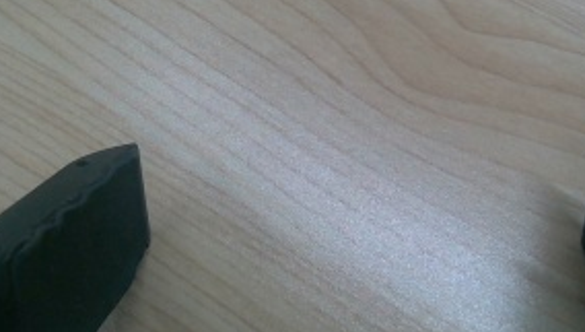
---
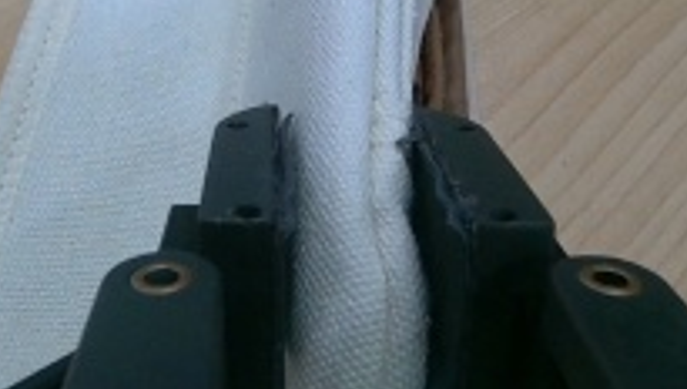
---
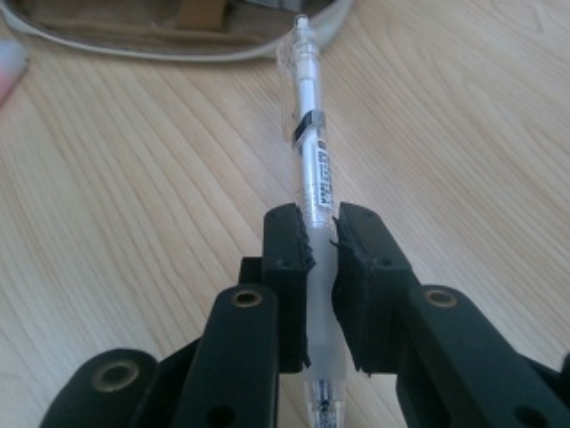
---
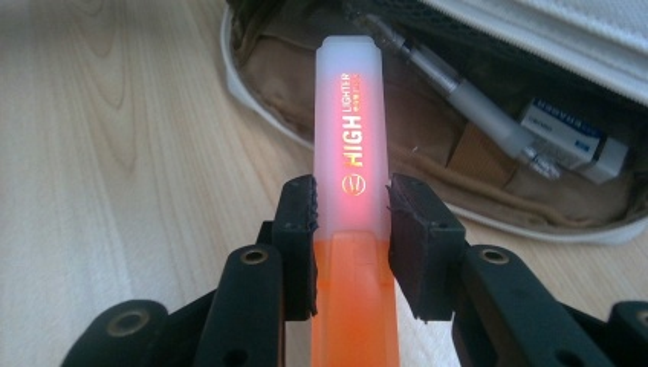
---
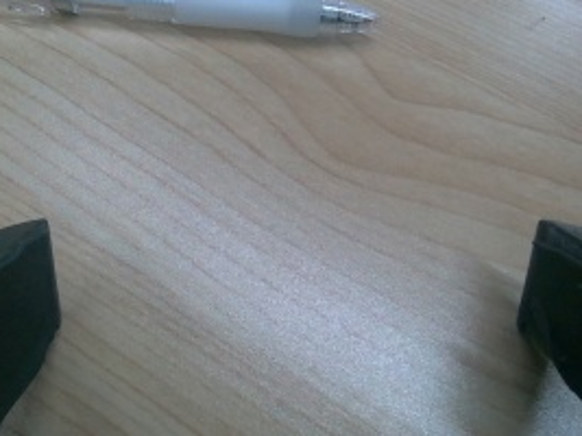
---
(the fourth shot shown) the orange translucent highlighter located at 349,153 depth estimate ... 92 millimeters
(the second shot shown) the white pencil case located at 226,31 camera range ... 192 millimeters
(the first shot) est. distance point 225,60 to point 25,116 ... 51 millimeters
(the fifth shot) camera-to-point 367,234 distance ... 108 millimeters
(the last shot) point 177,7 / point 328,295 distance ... 85 millimeters
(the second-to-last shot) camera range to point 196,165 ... 161 millimeters
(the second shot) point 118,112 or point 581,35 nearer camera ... Point 118,112
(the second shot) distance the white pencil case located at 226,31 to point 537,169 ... 95 millimeters
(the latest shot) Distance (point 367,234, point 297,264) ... 17 millimeters
